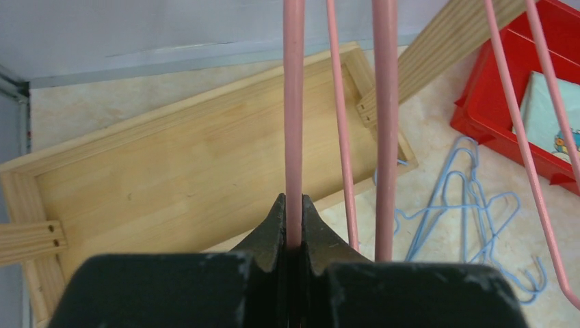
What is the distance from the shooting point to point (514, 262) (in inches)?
19.48

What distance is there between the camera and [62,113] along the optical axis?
1.576 ft

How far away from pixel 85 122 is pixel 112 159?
0.083 metres

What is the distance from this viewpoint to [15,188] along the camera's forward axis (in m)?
0.408

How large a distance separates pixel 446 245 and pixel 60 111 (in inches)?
26.69

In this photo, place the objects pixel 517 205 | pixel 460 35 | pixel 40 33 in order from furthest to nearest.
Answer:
pixel 517 205, pixel 40 33, pixel 460 35

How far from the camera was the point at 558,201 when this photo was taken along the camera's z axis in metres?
0.524

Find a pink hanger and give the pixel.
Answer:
[293, 103]

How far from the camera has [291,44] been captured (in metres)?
0.084

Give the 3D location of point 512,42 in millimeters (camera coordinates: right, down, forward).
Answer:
(433, -241, 581)

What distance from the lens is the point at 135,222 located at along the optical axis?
1.474ft

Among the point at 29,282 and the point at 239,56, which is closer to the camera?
the point at 29,282

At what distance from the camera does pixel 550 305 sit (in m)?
0.485

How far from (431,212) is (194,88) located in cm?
45.9

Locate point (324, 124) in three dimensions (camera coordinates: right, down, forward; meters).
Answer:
(0.051, -0.069, 0.510)

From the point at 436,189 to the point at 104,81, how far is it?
596mm

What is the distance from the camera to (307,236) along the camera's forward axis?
91 millimetres
